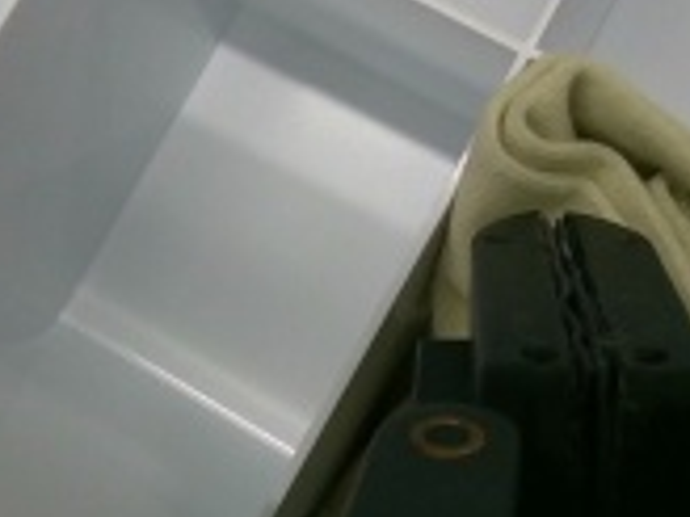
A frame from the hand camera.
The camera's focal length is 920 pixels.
Point column 595, row 426 sits 7.3 centimeters from the camera.
The depth of the rolled cream cloth at column 679, row 233 is 8.9 centimeters.
The depth of point column 313, row 447 is 9.4 centimeters.
Point column 195, row 355 appears at a camera distance of 17.0 centimeters.
Point column 145, row 69 has a depth from the camera of 15.8 centimeters.
Straight-line distance, point column 145, row 69 to the rolled cream cloth at column 679, row 233: 10.0 centimeters.
Point column 410, row 271 lies at roughly 9.4 centimeters from the camera.
